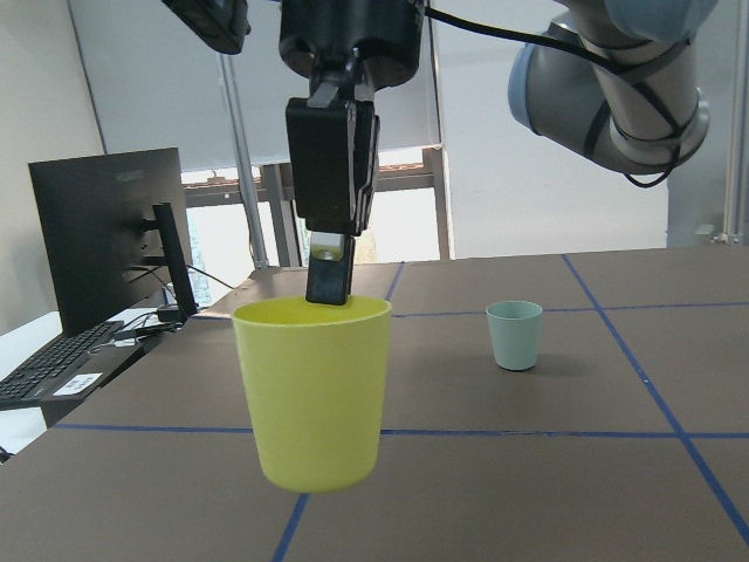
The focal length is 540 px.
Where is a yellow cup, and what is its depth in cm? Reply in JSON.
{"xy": [313, 360], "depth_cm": 26.6}
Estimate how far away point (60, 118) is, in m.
2.49
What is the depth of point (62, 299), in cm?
94.6
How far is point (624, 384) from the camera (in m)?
0.72
